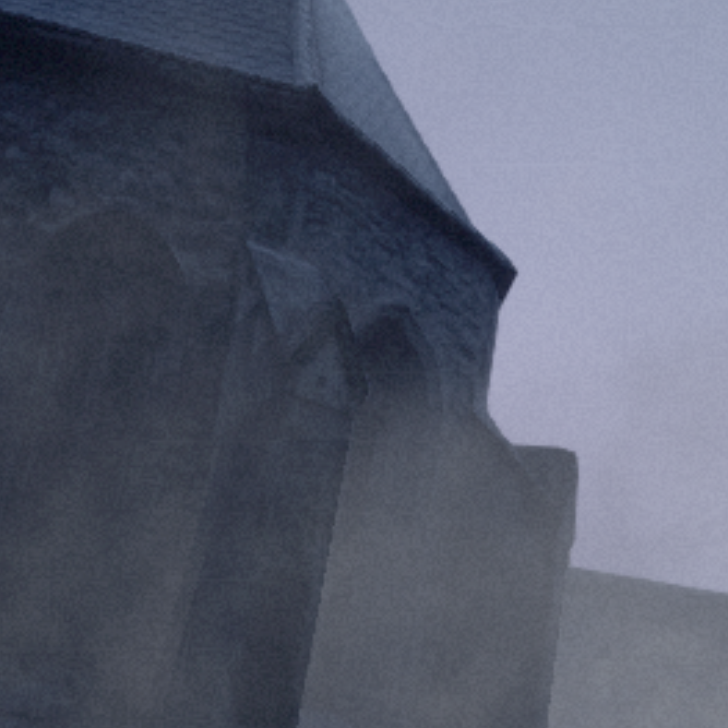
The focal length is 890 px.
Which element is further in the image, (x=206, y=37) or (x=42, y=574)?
(x=206, y=37)

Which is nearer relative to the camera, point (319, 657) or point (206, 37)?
point (319, 657)

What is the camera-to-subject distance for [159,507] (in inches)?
262

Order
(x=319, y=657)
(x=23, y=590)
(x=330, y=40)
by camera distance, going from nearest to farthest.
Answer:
1. (x=23, y=590)
2. (x=319, y=657)
3. (x=330, y=40)

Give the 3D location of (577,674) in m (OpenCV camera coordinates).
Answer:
(5.69, 8.24, 22.19)

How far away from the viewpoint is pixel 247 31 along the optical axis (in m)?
8.97

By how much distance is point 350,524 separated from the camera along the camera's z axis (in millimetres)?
7971

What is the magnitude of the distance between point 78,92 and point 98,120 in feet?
0.91

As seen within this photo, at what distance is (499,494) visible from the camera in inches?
323

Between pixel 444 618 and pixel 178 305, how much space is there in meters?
3.53

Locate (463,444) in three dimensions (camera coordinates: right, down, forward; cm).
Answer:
(96, 81, 851)

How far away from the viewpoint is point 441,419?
8357 millimetres

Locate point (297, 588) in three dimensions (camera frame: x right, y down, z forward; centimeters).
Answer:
(-41, 138, 529)

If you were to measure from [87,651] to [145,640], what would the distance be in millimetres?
511

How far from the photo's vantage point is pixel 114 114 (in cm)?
788

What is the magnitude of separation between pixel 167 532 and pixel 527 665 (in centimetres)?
331

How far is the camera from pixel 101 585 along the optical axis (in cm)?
660

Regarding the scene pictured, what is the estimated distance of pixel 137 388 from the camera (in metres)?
7.27

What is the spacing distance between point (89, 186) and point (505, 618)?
4.95 m

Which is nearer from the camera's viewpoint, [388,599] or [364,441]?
[388,599]

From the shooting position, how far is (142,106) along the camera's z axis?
7.95 meters

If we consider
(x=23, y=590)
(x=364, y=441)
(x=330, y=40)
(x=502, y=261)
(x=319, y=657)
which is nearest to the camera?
(x=23, y=590)

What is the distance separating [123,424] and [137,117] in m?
2.52
